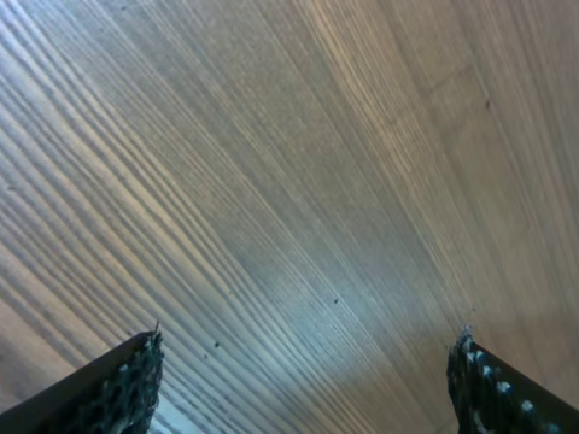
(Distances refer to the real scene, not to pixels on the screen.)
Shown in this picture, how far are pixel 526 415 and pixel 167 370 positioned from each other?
24.3 cm

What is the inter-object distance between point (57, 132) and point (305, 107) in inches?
5.45

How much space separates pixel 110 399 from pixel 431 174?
0.890 feet

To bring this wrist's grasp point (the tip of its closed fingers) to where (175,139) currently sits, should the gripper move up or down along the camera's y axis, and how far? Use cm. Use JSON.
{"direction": "up", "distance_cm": 7.8}

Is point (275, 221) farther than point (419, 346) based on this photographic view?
No

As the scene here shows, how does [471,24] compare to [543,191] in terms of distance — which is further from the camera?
[543,191]

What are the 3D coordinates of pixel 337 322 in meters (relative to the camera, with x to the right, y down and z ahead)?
(0.037, 0.081, 0.301)

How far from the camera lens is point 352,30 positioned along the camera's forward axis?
0.805 feet

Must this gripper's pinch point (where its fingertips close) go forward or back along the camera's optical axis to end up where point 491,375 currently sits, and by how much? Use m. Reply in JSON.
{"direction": "back", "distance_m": 0.021}

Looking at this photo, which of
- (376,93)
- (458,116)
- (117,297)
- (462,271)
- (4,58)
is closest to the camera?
(4,58)

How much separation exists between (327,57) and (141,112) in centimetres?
11.6

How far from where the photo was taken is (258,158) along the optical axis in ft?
0.807

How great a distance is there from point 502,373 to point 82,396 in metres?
0.074

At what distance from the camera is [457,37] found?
0.894 feet

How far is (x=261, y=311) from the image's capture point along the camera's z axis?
27.5cm

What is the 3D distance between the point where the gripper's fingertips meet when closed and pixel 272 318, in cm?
18.9

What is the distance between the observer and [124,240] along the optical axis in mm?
232

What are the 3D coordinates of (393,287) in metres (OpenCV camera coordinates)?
(0.084, 0.057, 0.312)

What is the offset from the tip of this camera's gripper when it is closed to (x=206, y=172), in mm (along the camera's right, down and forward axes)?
(-53, -60, 143)

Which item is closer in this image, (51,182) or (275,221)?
(51,182)

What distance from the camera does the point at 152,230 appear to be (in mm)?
236

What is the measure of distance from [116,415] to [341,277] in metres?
0.225

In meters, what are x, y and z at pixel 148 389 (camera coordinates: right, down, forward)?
(-0.032, 0.040, 0.091)

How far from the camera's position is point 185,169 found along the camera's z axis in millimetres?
233

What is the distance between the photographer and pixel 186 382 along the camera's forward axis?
27.0 centimetres

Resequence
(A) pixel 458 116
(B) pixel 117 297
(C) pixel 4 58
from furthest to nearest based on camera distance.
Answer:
(A) pixel 458 116, (B) pixel 117 297, (C) pixel 4 58

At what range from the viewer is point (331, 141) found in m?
0.260
